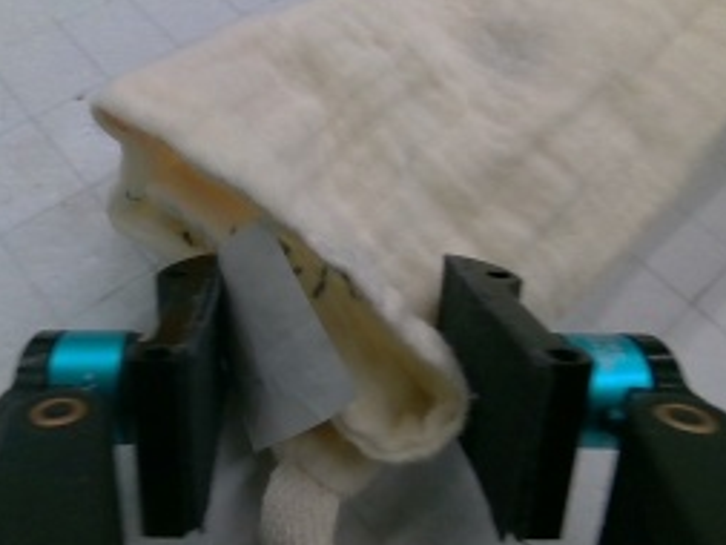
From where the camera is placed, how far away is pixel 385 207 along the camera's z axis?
9.2cm

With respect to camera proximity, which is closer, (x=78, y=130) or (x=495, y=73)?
(x=495, y=73)

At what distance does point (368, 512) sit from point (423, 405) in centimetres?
3.1

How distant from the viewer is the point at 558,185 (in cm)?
10.5

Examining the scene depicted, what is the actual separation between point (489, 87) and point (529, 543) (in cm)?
7.4

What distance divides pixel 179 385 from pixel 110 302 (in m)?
0.053

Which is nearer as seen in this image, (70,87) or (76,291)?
(76,291)

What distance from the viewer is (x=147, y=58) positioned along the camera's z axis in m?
0.143

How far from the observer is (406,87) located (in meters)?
0.100

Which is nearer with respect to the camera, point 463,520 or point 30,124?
point 463,520

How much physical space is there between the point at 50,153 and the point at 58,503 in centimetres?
9.7

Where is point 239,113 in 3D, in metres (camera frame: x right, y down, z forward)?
(-0.018, -0.022, 0.086)

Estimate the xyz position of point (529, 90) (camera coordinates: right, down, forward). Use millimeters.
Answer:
(27, -30, 109)

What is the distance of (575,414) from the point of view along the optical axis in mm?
68

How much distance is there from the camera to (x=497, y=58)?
4.34 inches

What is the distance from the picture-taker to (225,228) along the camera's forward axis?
0.279 feet

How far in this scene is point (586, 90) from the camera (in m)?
0.113

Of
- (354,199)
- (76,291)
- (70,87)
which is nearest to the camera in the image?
(354,199)

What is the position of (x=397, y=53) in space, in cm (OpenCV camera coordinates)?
(0.5, -3.5, 10.2)

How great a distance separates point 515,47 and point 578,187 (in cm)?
2.7

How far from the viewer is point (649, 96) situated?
0.390ft

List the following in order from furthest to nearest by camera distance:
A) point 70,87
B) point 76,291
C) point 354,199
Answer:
point 70,87 → point 76,291 → point 354,199

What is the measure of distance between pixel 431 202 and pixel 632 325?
58mm
